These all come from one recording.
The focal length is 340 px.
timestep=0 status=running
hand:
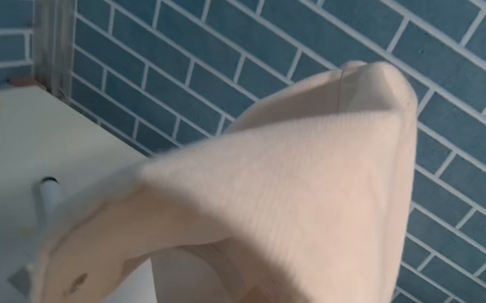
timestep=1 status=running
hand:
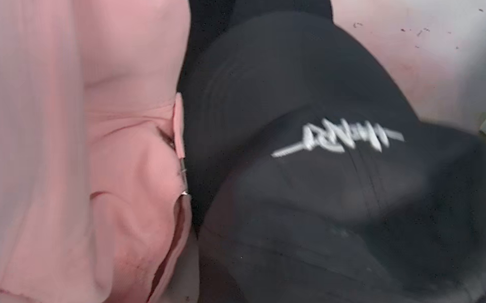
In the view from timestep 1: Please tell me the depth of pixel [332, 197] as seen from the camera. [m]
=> 0.127 m
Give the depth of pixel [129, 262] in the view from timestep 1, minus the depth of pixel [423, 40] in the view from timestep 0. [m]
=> -0.185 m
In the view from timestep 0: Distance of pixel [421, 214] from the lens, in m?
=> 0.407 m
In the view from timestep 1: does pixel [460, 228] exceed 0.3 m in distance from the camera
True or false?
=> False
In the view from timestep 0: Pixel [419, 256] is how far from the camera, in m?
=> 0.424 m
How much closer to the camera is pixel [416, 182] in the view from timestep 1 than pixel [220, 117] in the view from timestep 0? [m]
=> 0.371 m
